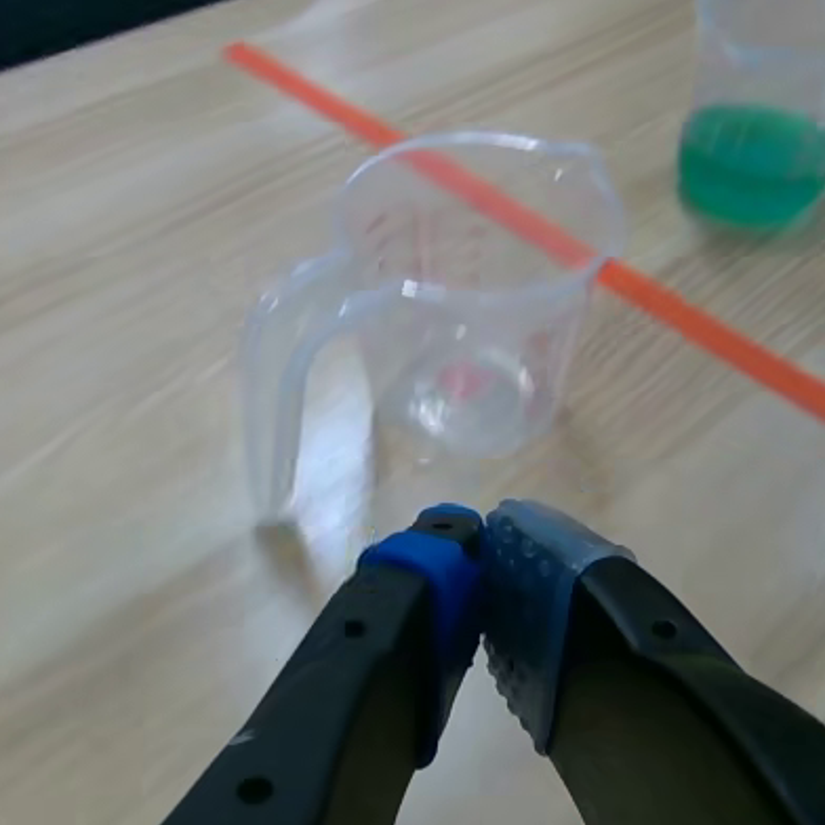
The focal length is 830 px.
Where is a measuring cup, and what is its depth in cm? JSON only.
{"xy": [461, 314], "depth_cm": 25.0}
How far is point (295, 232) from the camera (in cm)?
40.2
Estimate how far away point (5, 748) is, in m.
0.240
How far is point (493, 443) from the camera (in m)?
0.315
